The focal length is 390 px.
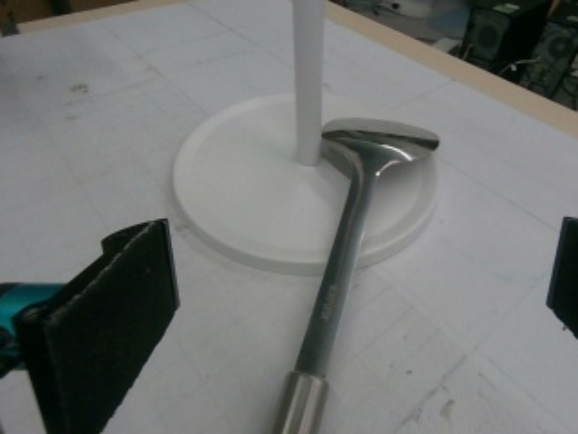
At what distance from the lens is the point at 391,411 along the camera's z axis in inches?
7.55

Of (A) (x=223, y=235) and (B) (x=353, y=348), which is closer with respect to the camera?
(B) (x=353, y=348)

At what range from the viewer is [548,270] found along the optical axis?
0.246 meters

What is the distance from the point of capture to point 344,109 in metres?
0.364

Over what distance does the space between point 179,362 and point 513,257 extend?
21.9 cm

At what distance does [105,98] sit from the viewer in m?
0.403

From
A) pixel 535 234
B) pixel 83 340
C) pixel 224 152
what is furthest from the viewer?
pixel 224 152

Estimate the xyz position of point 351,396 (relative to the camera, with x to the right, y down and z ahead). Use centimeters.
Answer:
(3.2, 9.1, 19.8)

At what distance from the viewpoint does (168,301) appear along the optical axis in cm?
9.2

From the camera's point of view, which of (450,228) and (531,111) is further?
(531,111)

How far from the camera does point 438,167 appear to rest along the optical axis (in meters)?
0.321

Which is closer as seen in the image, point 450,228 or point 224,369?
point 224,369

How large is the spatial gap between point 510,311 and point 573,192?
14.1 cm

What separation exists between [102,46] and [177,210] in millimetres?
314

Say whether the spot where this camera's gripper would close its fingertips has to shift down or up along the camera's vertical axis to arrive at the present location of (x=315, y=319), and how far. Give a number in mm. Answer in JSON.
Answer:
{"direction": "down", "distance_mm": 48}

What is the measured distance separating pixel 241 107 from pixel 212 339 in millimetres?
223

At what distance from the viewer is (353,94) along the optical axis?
15.91 inches

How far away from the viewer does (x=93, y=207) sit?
0.971ft

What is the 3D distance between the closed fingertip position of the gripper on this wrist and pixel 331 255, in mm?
125

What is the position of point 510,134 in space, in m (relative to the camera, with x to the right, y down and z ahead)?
(0.208, -0.077, 0.352)

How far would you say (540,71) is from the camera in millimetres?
1478

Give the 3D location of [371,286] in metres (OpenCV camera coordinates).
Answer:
(0.051, 0.043, 0.242)

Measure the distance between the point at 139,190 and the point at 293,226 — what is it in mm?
126

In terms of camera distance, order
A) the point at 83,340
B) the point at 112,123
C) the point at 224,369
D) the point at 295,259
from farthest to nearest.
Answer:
the point at 112,123 → the point at 295,259 → the point at 224,369 → the point at 83,340

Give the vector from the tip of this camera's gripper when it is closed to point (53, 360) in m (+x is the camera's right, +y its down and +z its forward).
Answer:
(-0.050, 0.014, -0.055)

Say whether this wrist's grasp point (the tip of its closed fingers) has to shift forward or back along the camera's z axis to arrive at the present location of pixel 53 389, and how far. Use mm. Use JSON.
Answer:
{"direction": "back", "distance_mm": 54}

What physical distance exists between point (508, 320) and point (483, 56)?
1587 mm
